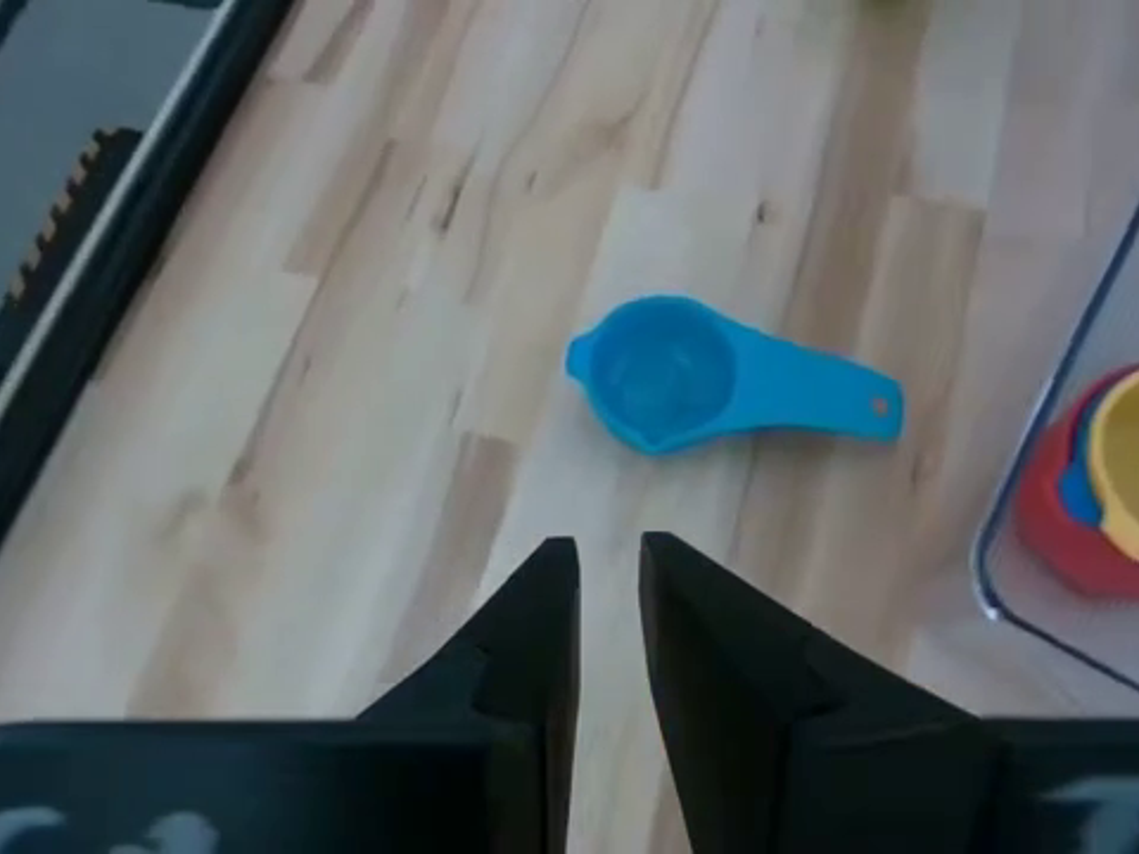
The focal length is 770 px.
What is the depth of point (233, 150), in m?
0.427
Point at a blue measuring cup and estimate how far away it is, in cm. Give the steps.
Pixel: (686, 378)
Edges: (578, 380), (855, 363)
Apparent size = sqrt((855 - 578)^2 + (380 - 363)^2) = 278 px
Actual size ≈ 11.6 cm
Distance = focal length * actual size / apparent size = 770 * 11.6 / 278 = 32.1 cm
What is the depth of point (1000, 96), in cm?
38.8
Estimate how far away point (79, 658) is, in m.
0.341
